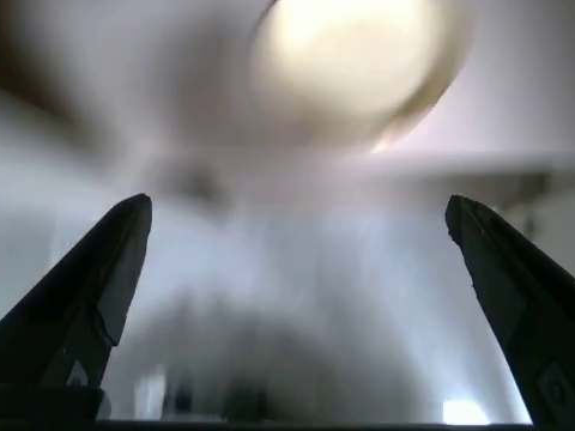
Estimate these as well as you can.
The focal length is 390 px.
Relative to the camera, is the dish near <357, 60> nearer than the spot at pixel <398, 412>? Yes.
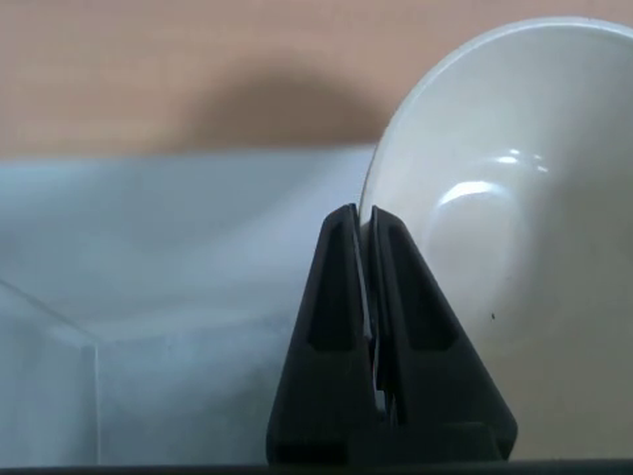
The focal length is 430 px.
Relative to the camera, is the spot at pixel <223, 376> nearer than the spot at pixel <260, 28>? No.
